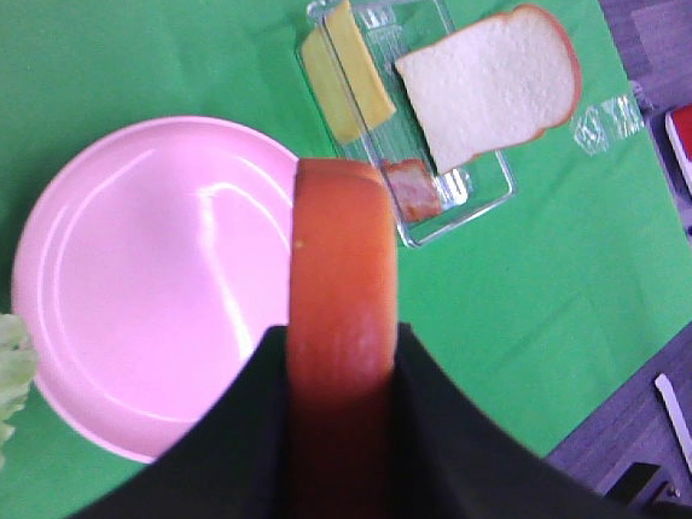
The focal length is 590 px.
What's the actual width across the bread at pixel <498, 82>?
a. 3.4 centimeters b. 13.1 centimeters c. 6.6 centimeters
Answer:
b
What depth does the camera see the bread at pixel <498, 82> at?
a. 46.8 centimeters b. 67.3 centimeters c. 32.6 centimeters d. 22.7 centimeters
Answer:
a
